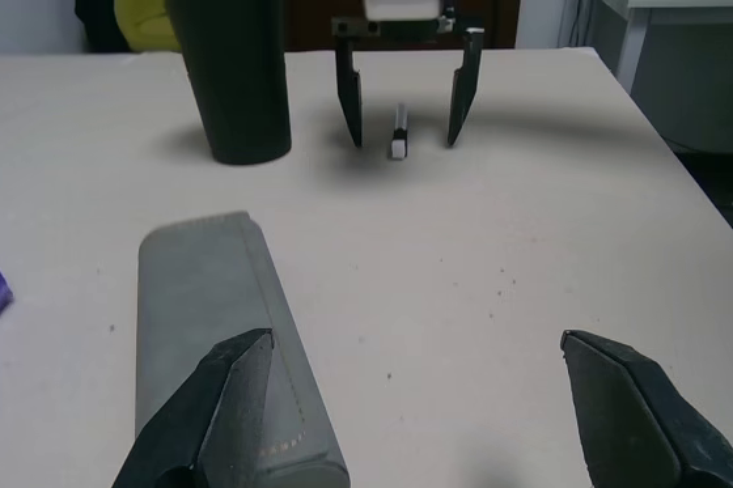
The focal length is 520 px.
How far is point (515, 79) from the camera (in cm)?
52.2
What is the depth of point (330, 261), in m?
0.265
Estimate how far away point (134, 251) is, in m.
0.282
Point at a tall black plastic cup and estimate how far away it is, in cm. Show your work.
Location: (229, 38)
Edge pixels: (192, 83), (285, 77)
Span in the image = sqrt((285 - 192)**2 + (83 - 77)**2) = 93 px
Real span ~ 6.2 cm
Distance from the camera = focal length * real span / span in the image = 520 * 6.2 / 93 = 34.7 cm
